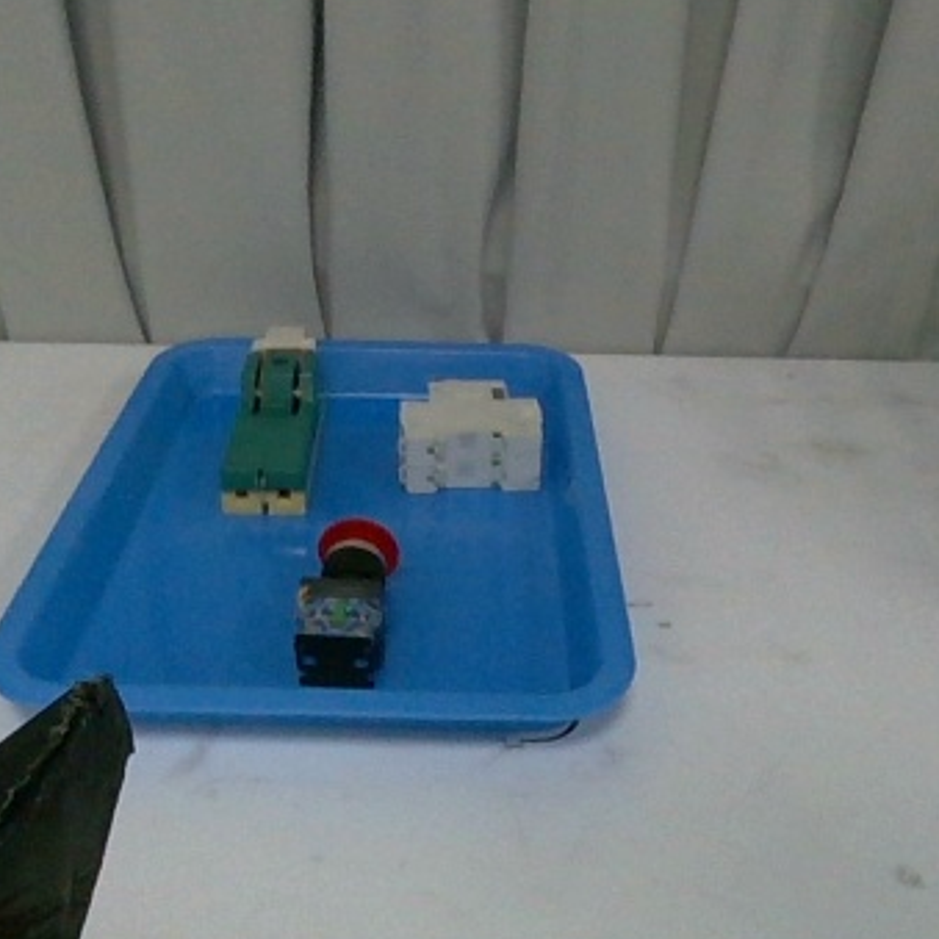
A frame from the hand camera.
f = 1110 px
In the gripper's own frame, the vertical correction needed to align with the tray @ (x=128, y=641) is 25.5 centimetres down.
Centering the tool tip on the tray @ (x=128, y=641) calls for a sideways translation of 15.8 centimetres left.
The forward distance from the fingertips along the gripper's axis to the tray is 31.8 centimetres.
